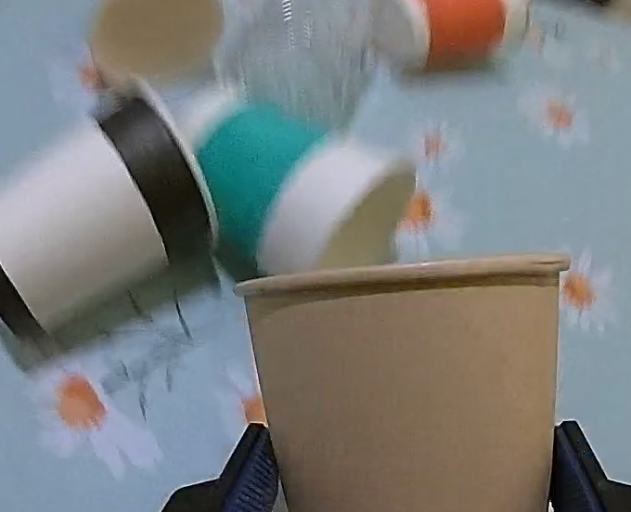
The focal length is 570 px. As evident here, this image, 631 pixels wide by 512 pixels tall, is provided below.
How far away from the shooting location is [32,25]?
32.8 cm

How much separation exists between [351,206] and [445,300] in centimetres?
11.7

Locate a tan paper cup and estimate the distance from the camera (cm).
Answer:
(410, 461), 8.8 cm

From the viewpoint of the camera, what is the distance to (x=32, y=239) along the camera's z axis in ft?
0.62

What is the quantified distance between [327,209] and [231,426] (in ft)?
0.31

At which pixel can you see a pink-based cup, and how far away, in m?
(155,25), 0.281 m

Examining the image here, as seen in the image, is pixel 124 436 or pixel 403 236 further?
pixel 403 236

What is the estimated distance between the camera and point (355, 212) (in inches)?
8.05

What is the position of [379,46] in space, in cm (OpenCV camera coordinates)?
(3.9, -14.0, 36.5)

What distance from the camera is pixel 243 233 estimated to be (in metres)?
0.23

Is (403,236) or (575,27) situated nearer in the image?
(403,236)

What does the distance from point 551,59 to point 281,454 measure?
42.0 centimetres

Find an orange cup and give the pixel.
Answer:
(461, 16)

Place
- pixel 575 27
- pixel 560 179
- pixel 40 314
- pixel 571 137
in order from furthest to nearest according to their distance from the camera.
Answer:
pixel 575 27 → pixel 571 137 → pixel 560 179 → pixel 40 314

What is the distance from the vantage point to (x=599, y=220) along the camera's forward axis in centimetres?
32.5

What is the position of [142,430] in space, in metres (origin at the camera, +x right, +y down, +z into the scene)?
(-0.070, 0.067, 0.212)

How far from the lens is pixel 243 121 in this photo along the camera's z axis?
231 millimetres

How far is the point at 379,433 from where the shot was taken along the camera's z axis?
0.294 ft

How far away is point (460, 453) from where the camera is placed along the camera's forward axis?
0.288 ft

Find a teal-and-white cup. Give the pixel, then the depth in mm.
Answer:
(303, 201), 207 mm

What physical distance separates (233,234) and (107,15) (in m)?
0.14

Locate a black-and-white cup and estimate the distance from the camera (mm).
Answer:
[81, 229], 195 mm
